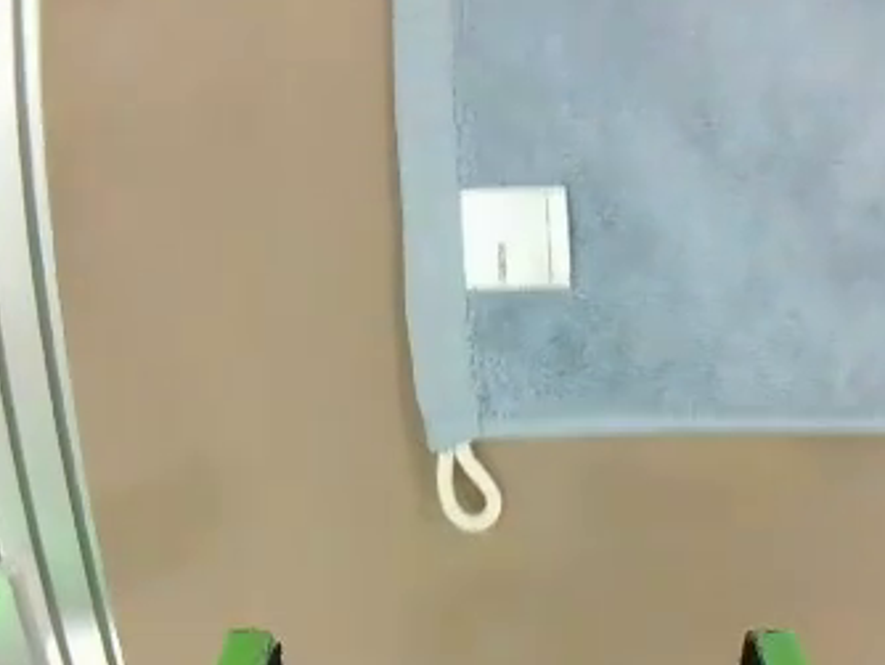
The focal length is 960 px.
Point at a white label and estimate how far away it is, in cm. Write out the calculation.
Location: (515, 229)
Opposite edges: (513, 186), (518, 289)
Apparent size = sqrt((518 - 513)^2 + (289 - 186)^2) = 103 px
Actual size ≈ 3.2 cm
Distance = focal length * actual size / apparent size = 960 * 3.2 / 103 = 29.8 cm
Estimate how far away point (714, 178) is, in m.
0.288
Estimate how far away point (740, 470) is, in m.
0.320
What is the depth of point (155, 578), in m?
0.339
